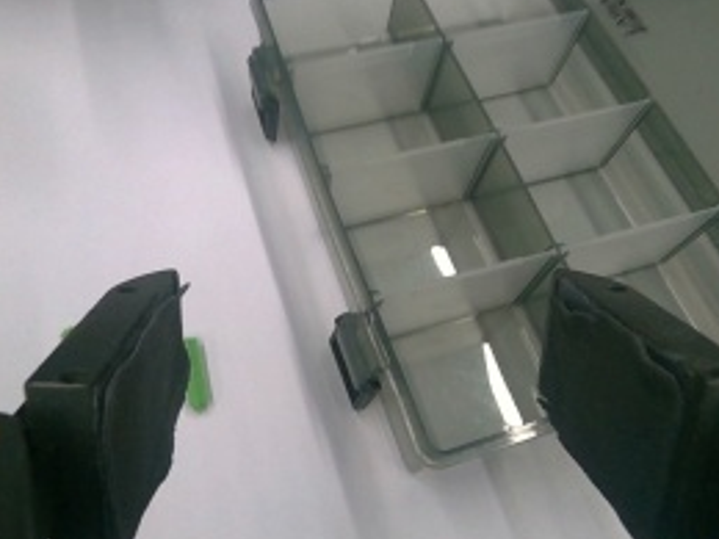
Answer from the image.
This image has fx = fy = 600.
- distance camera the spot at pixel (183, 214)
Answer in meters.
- 0.236 m
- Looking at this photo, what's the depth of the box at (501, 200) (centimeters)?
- 22.5 cm
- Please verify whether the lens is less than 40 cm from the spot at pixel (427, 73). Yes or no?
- Yes
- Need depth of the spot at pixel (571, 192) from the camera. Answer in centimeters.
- 26.0 cm
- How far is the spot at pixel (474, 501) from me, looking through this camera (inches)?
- 7.9 in
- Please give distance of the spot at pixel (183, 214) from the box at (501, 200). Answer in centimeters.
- 12.3 cm
